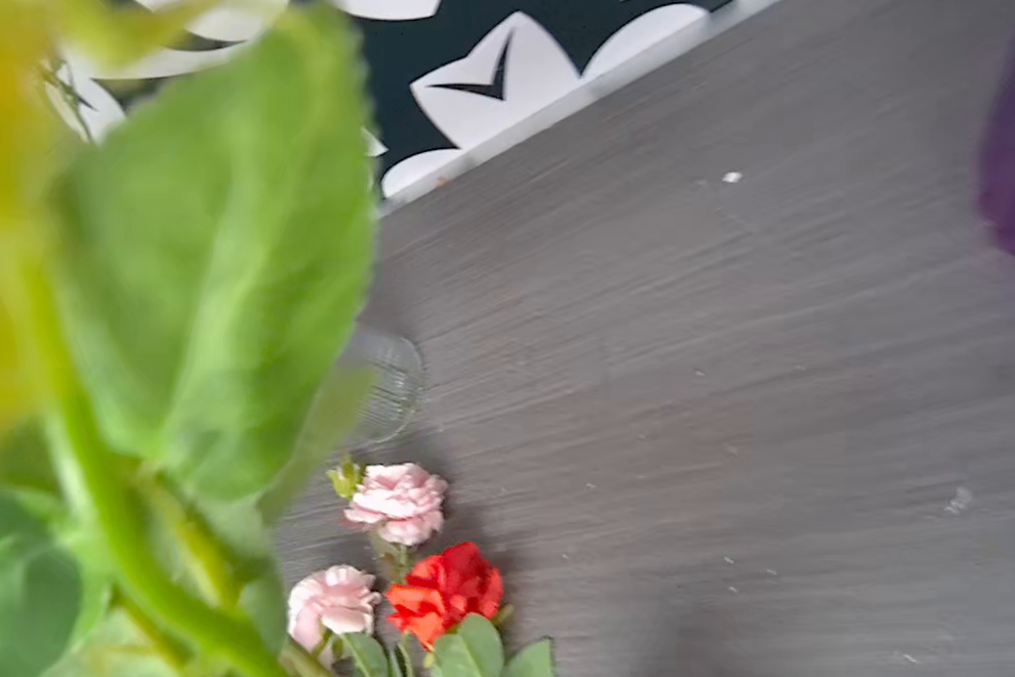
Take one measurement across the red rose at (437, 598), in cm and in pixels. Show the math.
True size ≈ 7.7 cm
Edge pixels: (390, 621), (497, 570)
Size in pixels = √((497 − 390)² + (621 − 570)²) = 119 px
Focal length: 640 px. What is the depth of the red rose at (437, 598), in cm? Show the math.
Depth = focal length × true size ÷ size in pixels = 640 × 7.7 ÷ 119 = 41.4 cm
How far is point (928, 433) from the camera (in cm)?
31.5
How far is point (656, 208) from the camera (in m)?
0.442
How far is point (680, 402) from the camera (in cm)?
39.5
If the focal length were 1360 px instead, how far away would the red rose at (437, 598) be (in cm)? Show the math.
Depth = focal length × true size ÷ size in pixels = 1360 × 7.7 ÷ 119 = 88.0 cm
